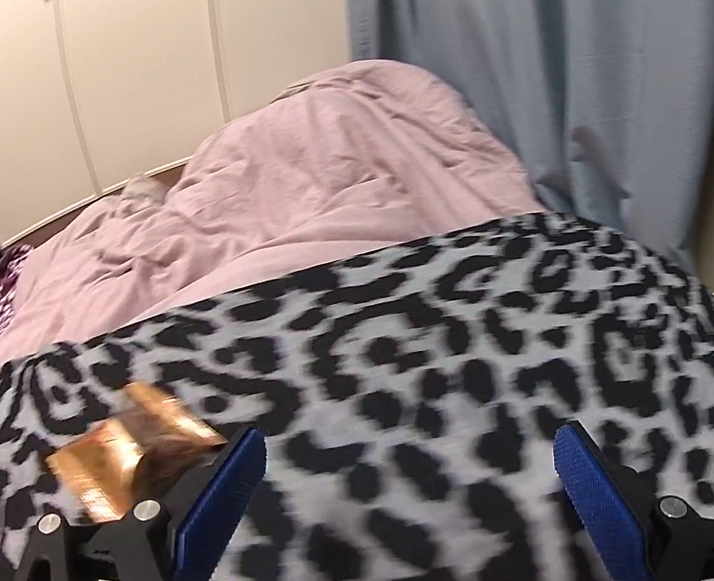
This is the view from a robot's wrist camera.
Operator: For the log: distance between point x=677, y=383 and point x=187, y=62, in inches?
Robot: It comes to 47.6 in.
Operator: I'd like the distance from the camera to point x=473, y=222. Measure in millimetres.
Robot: 596 mm from the camera.
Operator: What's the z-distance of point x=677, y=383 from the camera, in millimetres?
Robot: I'd estimate 163 mm.
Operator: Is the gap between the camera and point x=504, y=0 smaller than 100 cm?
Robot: Yes
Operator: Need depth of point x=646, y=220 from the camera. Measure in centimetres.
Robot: Close to 41.6 cm.
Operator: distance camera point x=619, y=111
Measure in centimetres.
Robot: I'd say 42.3 cm.
